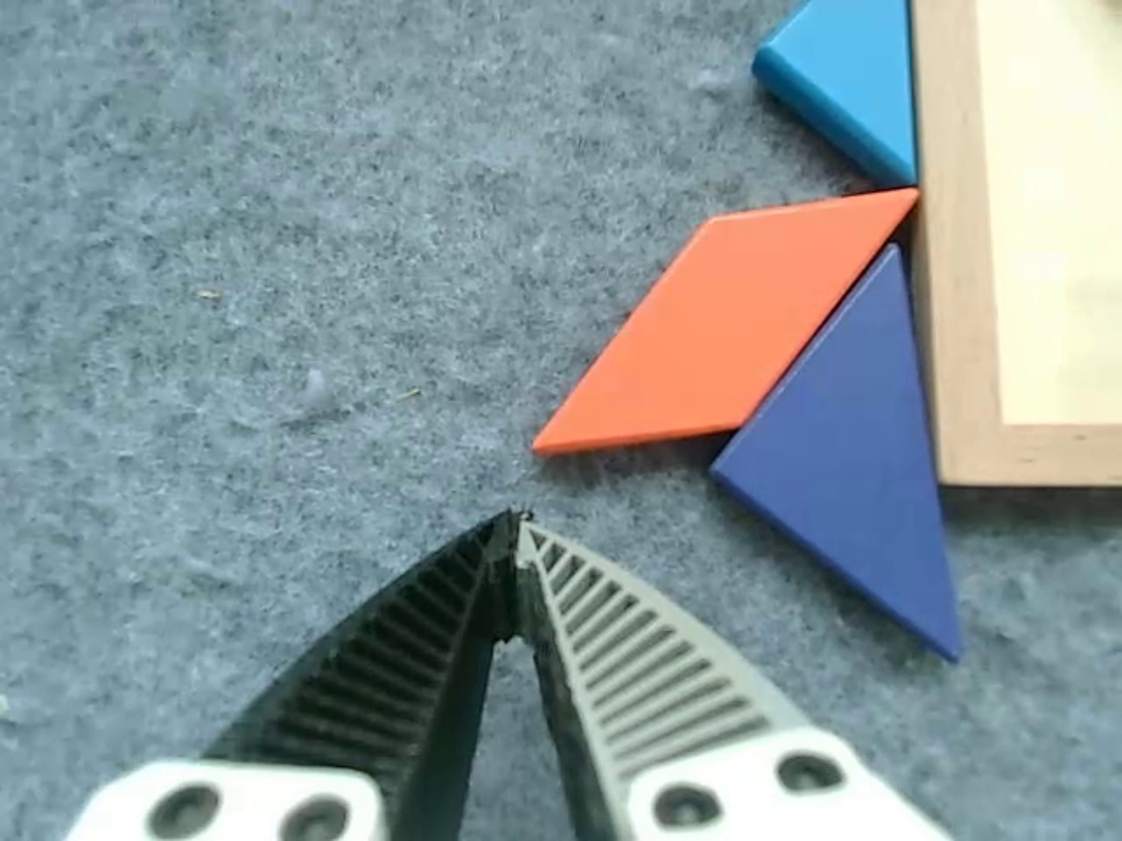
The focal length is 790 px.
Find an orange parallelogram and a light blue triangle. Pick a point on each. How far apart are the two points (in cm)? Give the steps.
Orange parallelogram: pixel (728, 323), depth ≈ 12.6 cm
Light blue triangle: pixel (859, 79), depth ≈ 12.8 cm
Difference across the image ≈ 4.5 cm
Depth difference = 12.8 − 12.6 = 0.2 cm
Straight-line distance = √(difference across the image² + depth difference²) = √(4.5² + 0.2²) = 4.5 cm
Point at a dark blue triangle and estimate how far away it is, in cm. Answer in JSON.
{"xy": [859, 475], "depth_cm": 12.2}
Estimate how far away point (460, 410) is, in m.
0.139
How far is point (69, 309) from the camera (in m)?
0.151
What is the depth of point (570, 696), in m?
0.089
